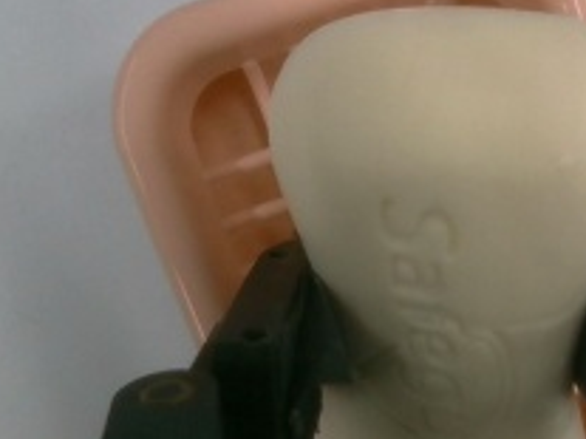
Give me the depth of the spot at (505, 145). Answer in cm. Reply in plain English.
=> The distance between the lens and the spot at (505, 145) is 6.8cm.
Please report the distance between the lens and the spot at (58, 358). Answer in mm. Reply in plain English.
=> From where the picture was taken, the spot at (58, 358) is about 147mm away.
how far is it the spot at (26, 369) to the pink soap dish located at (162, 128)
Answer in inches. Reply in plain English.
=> The distance separating the spot at (26, 369) and the pink soap dish located at (162, 128) is roughly 2.7in.
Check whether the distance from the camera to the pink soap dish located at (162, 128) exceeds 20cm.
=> nope
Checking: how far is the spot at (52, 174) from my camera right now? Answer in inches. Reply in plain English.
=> The distance between the lens and the spot at (52, 174) is 5.5in.
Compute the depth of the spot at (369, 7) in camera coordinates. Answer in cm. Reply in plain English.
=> The depth of the spot at (369, 7) is 11.7cm.
